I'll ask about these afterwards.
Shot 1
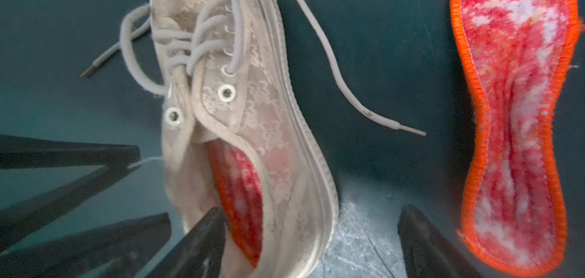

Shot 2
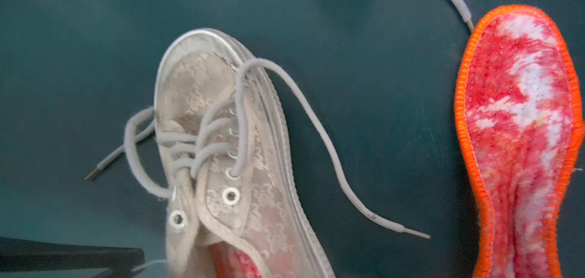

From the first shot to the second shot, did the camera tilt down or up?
Up

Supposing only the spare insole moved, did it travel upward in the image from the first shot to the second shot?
No

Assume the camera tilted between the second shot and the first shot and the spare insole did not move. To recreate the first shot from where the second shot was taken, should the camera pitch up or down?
Down

